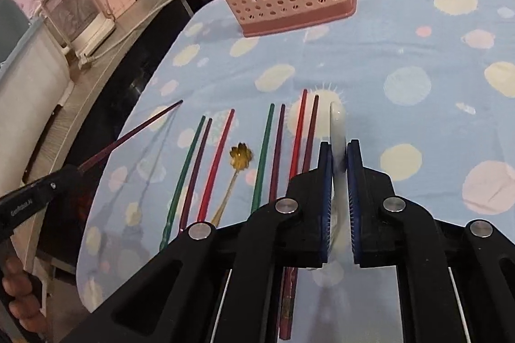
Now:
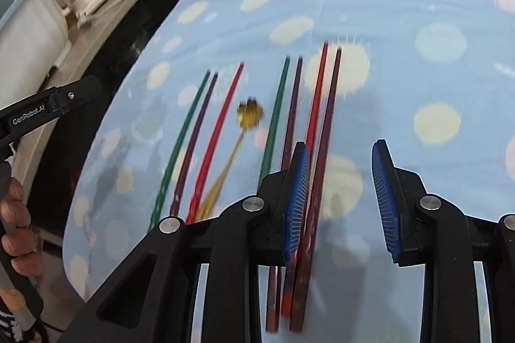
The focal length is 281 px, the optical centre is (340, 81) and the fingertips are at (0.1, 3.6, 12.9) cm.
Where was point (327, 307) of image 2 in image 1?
[313, 319]
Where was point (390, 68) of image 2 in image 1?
[361, 113]
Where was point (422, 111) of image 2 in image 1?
[388, 152]
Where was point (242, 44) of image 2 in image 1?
[232, 89]
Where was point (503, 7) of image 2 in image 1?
[470, 43]
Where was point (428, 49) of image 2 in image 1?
[396, 93]
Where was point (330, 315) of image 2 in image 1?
[316, 327]
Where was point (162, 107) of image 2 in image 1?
[164, 148]
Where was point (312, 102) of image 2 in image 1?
[294, 144]
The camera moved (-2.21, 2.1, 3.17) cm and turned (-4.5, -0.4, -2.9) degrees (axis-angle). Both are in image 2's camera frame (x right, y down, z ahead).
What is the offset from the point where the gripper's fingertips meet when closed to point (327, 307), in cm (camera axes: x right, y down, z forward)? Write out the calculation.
Same point in image 1: (313, 319)
Lens distortion: too large to triangulate
Depth ≈ 13.2 cm
Right of the camera ≈ -0.7 cm
Down from the camera ≈ 14.0 cm
Offset = (right, down, depth) - fingertips = (-0.7, 14.0, 13.2) - (0.1, 3.6, 12.9) = (-0.8, 10.4, 0.3) cm
If I closed now, would that point be between the fingertips? no
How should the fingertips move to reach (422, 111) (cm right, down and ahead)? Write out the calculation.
Same point in image 1: (388, 152)
Lens distortion: small
Corrected for the turn = (388, 152) rotated by (4.5, 0.4, 2.9) degrees = (386, 131)
Parallax in x = 386 - 422 = -36 px
Pixels from centre = 386 - 340 = 46 px
Depth = (focal length · move right - pixels from centre · move ahead) / parallax = (281 · (-2.21) - 46 · 3.17) / (-36) = (-621.01 - 145.82) / (-36) = -766.83 / (-36) = 21.3 cm
Right of the camera ≈ 6.5 cm
Down from the camera ≈ 2.4 cm
Offset = (right, down, depth) - fingertips = (6.5, 2.4, 21.3) - (0.1, 3.6, 12.9) = (6.4, -1.2, 8.4) cm
If I closed now, would that point be between the fingertips? no
